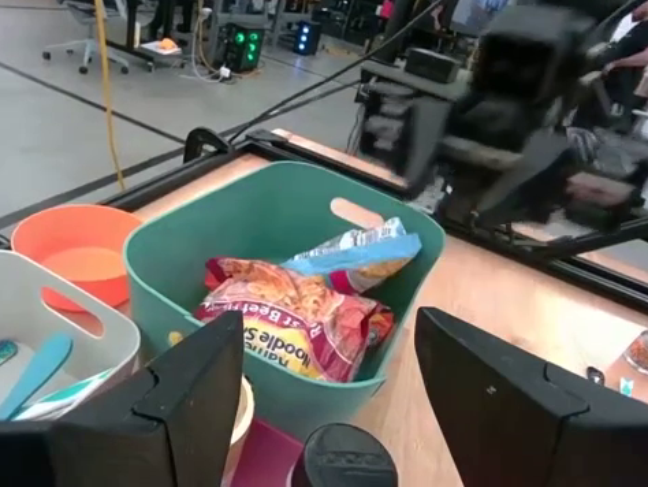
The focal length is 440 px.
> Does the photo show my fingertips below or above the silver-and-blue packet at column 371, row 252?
Below.
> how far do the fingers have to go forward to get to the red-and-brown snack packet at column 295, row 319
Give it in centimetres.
About 15.9cm.
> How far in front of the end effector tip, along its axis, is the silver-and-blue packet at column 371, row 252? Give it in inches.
About 9.3in.
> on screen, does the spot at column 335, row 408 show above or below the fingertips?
Below.
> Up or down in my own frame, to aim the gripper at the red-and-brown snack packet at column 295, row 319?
Down.
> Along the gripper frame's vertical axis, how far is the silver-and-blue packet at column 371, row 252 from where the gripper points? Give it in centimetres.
Down 7.1cm.
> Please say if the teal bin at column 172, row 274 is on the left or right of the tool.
Left.
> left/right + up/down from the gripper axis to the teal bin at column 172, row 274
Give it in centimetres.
Left 9.9cm, down 8.5cm.
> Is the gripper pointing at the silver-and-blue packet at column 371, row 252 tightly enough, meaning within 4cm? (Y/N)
N.
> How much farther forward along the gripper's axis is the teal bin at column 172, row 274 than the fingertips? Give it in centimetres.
About 22.2cm.
